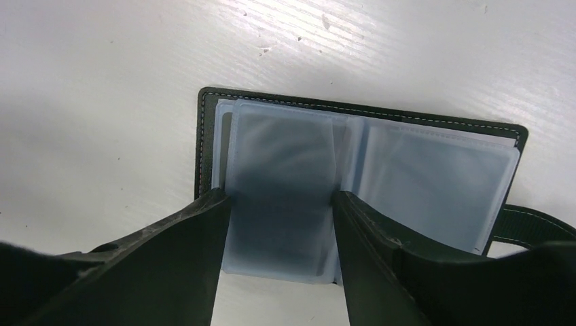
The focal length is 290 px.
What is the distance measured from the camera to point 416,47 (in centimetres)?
13.7

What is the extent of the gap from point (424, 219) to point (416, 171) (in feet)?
0.086

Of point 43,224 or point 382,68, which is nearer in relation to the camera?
point 382,68

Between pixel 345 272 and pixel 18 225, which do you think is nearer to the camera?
pixel 345 272

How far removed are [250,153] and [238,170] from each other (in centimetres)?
1.1

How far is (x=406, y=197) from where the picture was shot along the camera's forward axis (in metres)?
0.149

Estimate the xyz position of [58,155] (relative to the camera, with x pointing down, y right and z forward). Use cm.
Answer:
(-0.4, -13.6, 17.4)

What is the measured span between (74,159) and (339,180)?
15.6cm

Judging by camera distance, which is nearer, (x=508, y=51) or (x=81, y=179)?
(x=508, y=51)

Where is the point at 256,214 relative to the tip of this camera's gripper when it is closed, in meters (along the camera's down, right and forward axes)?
(0.010, -0.013, 0.005)

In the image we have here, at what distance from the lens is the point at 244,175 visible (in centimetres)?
14.9

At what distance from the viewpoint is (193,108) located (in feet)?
0.514

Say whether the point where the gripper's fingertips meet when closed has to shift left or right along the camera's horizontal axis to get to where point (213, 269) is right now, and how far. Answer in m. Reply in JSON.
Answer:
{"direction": "left", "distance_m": 0.026}

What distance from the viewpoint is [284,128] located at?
5.60 inches

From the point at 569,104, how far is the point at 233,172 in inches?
6.43

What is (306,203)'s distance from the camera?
15.1 centimetres

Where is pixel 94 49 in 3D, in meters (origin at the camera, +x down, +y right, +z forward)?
(-0.059, -0.102, 0.154)

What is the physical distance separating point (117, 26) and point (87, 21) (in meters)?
0.017

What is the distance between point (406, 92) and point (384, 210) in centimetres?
6.0

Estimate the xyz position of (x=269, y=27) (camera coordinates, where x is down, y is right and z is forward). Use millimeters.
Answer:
(-65, -8, 142)

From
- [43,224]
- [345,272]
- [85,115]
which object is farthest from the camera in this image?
[43,224]

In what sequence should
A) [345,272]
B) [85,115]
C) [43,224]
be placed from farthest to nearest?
[43,224] → [85,115] → [345,272]

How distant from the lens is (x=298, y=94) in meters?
0.149

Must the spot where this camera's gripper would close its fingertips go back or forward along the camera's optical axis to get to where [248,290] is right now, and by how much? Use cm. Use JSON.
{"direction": "forward", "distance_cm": 3.5}

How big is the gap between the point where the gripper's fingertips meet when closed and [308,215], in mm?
18

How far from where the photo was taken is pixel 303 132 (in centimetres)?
14.3

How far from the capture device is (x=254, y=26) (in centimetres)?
14.2
